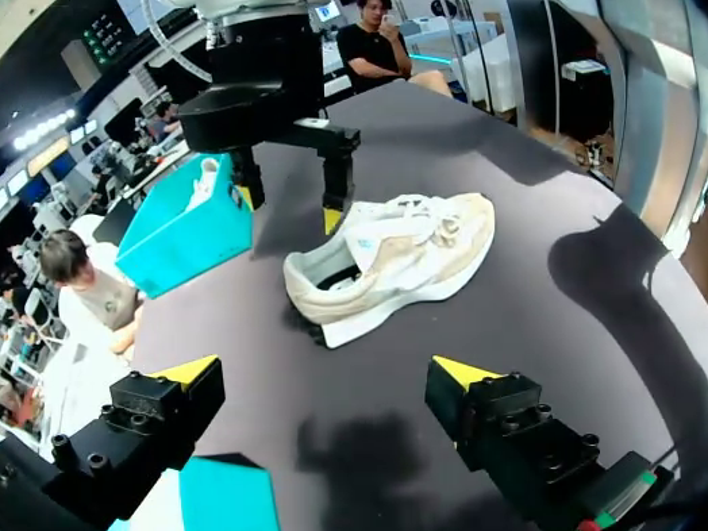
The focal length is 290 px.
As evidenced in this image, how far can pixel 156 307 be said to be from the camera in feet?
1.735

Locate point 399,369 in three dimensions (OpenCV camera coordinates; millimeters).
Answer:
(53, 117, 306)

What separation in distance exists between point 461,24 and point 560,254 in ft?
8.244

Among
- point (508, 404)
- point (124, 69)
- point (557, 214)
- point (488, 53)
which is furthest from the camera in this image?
point (124, 69)

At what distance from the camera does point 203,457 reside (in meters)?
0.284

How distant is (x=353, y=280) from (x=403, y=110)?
0.623m

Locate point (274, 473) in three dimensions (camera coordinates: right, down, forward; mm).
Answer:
(-84, 243, 258)

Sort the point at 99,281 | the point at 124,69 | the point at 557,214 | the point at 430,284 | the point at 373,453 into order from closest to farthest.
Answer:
the point at 373,453 < the point at 430,284 < the point at 557,214 < the point at 99,281 < the point at 124,69

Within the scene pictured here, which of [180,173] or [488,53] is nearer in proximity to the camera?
[180,173]

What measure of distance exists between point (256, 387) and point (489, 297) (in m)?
0.320

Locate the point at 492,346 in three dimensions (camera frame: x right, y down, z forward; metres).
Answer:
(0.156, 0.091, 0.285)

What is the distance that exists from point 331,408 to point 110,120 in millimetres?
6798

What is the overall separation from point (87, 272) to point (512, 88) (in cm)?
265.6

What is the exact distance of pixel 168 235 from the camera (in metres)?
0.462

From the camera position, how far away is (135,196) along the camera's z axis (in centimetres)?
184.6

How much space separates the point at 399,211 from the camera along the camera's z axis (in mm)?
314

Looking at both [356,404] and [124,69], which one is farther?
[124,69]

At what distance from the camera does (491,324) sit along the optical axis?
0.301m

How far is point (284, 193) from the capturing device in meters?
0.640

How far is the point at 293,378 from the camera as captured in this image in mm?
337

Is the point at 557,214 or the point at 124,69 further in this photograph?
the point at 124,69

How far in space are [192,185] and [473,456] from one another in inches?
36.03

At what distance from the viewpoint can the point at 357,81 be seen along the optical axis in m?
1.518
